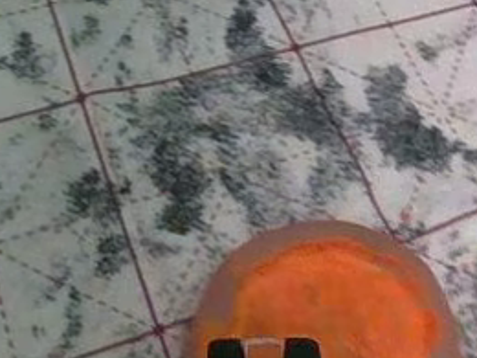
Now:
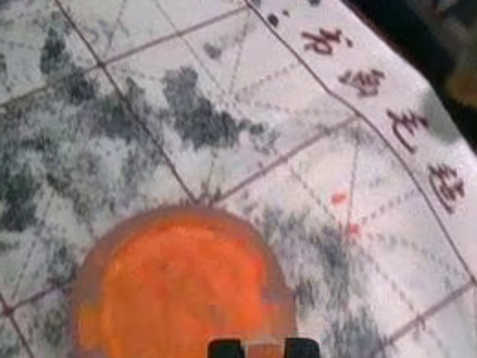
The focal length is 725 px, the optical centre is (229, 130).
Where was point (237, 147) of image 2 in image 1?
[448, 174]
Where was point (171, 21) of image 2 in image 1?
[381, 7]
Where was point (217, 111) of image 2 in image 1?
[426, 124]
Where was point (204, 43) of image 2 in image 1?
[418, 40]
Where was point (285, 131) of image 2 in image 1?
out of view
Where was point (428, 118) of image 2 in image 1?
out of view
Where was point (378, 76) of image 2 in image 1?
out of view
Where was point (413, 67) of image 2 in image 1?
out of view
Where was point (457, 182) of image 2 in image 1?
out of view
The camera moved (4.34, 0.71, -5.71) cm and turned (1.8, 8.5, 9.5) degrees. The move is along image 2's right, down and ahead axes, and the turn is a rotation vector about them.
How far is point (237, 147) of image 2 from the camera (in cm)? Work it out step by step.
In image 1: (448, 174)
Lens distortion: small
Without the rotation = (448, 174) rotated by (-1.8, -8.5, -9.5) degrees = (341, 168)
Parallax in x = 341 - 237 = 104 px
Pixels from centre = 341 - 229 = 112 px
Depth = (focal length * move right - pixels from centre * move ahead) / parallax = (725 * 4.34 - 112 * (-5.71)) / 104 = (3146.5 - (-639.52)) / 104 = 3786.02 / 104 = 36.4 cm
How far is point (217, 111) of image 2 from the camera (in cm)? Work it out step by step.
In image 1: (426, 124)
Lens distortion: small
Without the rotation = (426, 124) rotated by (-1.8, -8.5, -9.5) degrees = (313, 124)
Parallax in x = 313 - 217 = 96 px
Pixels from centre = 313 - 229 = 84 px
Depth = (focal length * move right - pixels from centre * move ahead) / parallax = (725 * 4.34 - 84 * (-5.71)) / 96 = (3146.5 - (-479.64)) / 96 = 3626.14 / 96 = 37.8 cm
